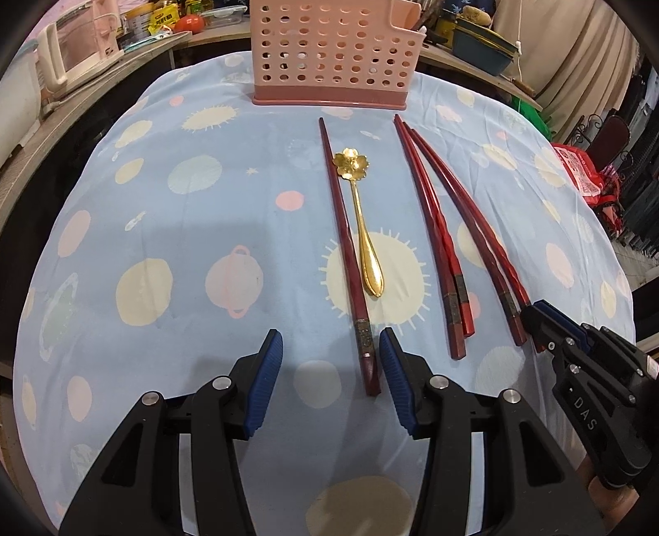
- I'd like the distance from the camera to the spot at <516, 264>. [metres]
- 0.163 metres
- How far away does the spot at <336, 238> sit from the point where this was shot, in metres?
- 0.157 metres
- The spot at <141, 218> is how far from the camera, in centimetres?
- 14.9 centimetres
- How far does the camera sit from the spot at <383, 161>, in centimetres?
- 19.9 centimetres
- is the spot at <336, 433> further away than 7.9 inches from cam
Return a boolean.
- false
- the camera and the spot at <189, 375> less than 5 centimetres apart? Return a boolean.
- false
